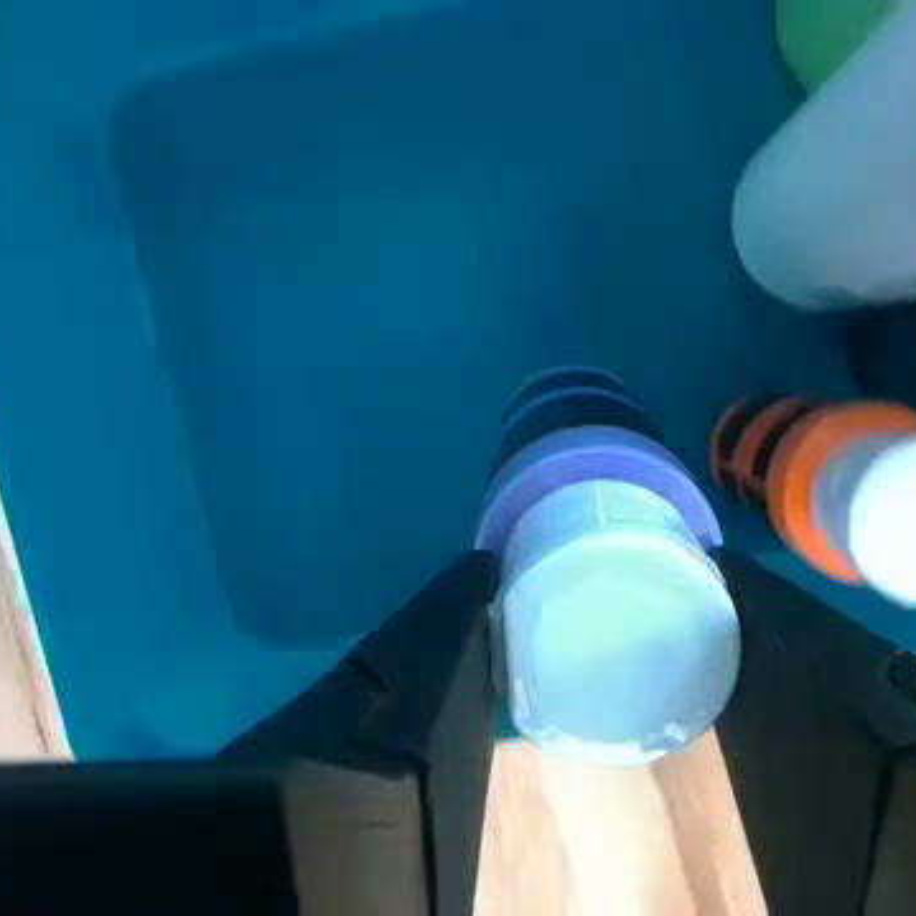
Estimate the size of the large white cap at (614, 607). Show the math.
True size: about 3.3 cm
Endpoints: (595, 481), (638, 762)
Apparent size = sqrt((638 - 595)^2 + (762 - 481)^2) = 284 px
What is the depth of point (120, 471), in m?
0.206
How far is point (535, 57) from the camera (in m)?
0.220
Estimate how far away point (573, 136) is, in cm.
22.2
